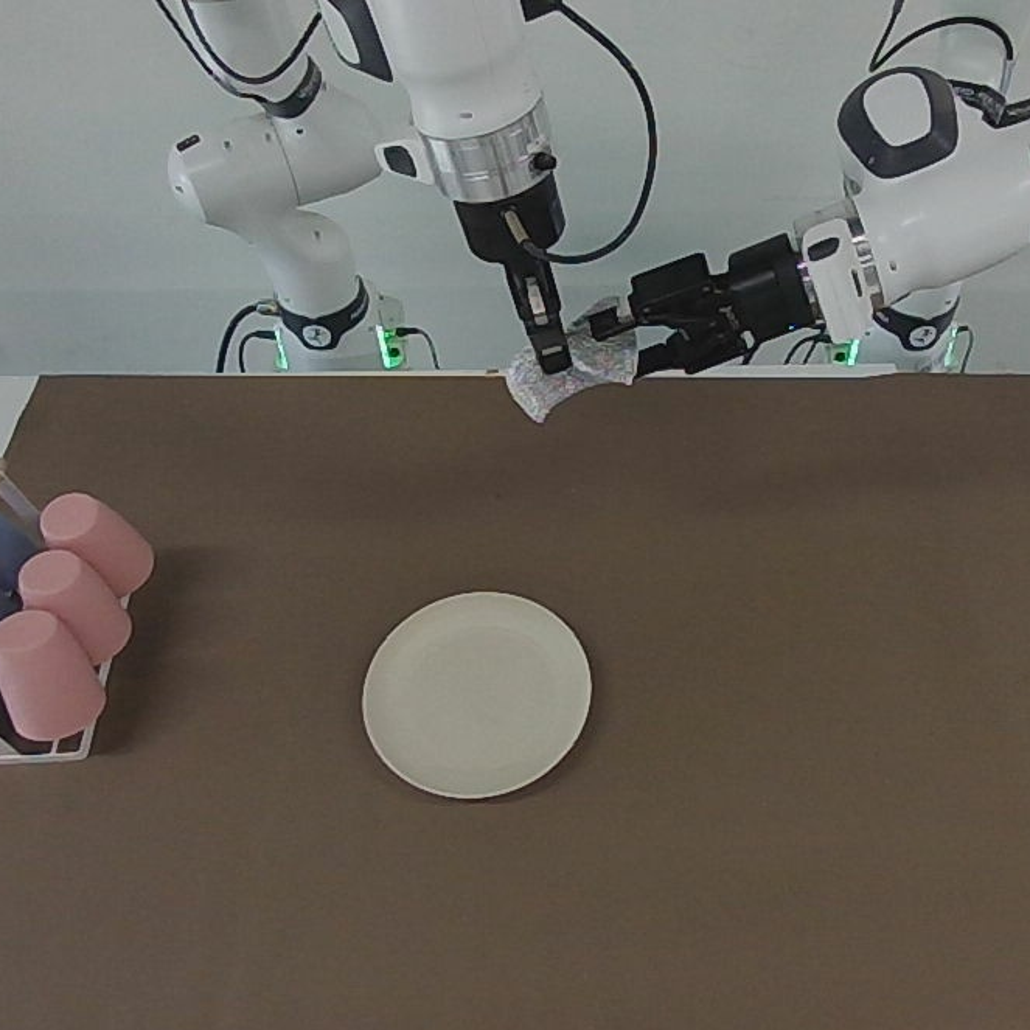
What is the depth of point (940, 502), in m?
1.130
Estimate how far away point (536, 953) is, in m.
0.830
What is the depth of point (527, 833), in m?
0.890
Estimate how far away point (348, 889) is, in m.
0.859
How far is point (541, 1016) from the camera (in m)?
0.799
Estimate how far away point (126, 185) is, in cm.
168.3
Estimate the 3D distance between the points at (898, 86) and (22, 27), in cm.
142.8
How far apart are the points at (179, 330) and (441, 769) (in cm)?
142.5
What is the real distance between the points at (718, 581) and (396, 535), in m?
0.369
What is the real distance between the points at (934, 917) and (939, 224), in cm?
58.9
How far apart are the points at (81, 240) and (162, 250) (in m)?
0.143
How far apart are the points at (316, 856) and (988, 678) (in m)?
0.688
